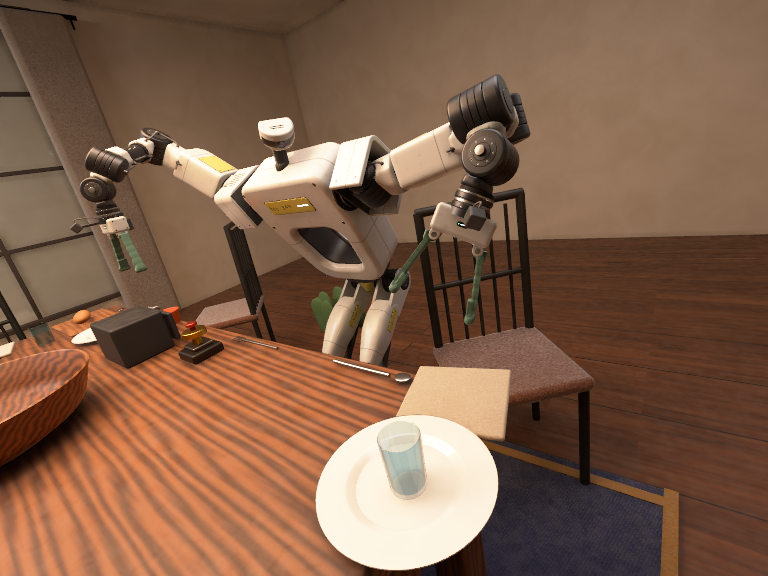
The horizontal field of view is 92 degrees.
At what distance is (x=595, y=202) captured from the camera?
157.30 inches

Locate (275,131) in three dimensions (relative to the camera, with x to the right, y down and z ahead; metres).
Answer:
(-0.310, -0.447, 1.063)

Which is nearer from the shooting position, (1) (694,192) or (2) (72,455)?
(2) (72,455)

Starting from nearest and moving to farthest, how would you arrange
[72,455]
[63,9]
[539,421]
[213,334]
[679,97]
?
[72,455] < [213,334] < [539,421] < [679,97] < [63,9]

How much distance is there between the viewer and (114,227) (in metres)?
1.121

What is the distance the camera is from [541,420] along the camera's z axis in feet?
5.691

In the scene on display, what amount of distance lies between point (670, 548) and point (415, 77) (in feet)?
16.064

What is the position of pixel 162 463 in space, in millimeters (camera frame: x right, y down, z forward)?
(-470, 372, 790)

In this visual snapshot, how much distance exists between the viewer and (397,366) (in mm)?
2409

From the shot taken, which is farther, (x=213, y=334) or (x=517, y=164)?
(x=213, y=334)

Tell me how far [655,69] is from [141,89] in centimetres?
516.9

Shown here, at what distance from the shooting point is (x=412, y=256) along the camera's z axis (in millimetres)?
631

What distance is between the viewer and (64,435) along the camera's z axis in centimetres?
96.5

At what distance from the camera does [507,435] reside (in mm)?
1688

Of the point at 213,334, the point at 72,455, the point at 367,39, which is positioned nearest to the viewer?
the point at 72,455

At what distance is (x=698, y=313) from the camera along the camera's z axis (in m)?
2.329

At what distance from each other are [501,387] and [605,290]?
8.342 ft

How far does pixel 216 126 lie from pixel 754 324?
553.3 centimetres

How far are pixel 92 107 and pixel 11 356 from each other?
3.128 m

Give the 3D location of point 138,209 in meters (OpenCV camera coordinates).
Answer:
(-2.649, -0.847, 4.020)

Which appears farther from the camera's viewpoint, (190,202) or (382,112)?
(382,112)

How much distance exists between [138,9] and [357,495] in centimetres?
540.0

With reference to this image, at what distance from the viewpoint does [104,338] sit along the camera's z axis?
1.293 metres
